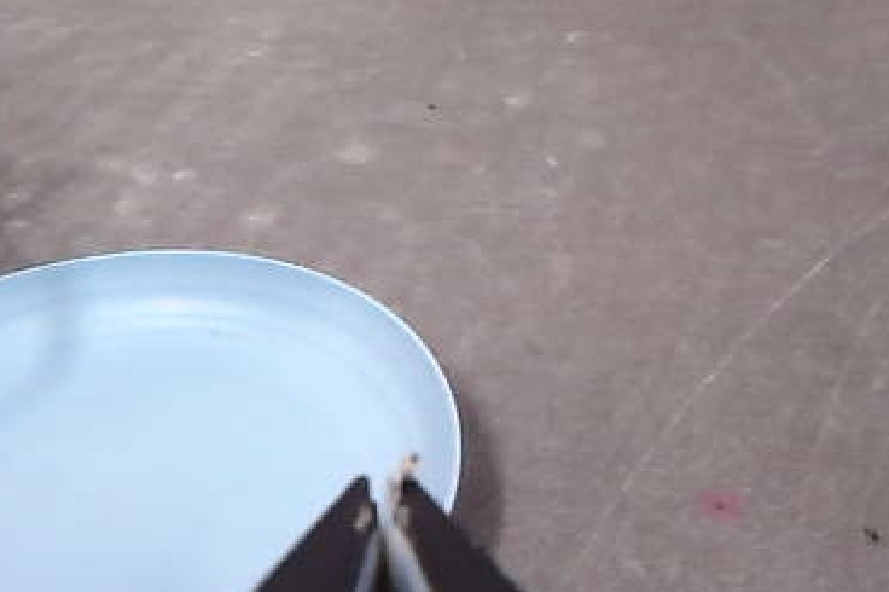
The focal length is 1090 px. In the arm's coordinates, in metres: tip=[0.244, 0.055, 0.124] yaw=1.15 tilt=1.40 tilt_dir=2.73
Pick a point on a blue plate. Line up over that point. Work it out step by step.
Blue plate: at (27, 489)
Where the gripper would land: below the image
Error right in the image: about -0.104 m
Error up in the image: about 0.134 m
Image right, in the arm's axes = (cos(yaw), sin(yaw)) = (cos(1.15), sin(1.15)) = (0.408, 0.913)
Image up, in the arm's axes = (-sin(yaw), cos(yaw)) = (-0.913, 0.408)
Move = error right * image right + error up * image up = -0.104 * (0.408, 0.913) + 0.134 * (-0.913, 0.408) = (-0.165, -0.040) m
Goal = tip + move = (0.244, 0.055) + (-0.165, -0.040) = (0.079, 0.015) m
Distance to move = sqrt((-0.165)^2 + (-0.040)^2) = 0.170 m
Lined up already (within 0.02 m)? 0.170 >= 0.02, so no
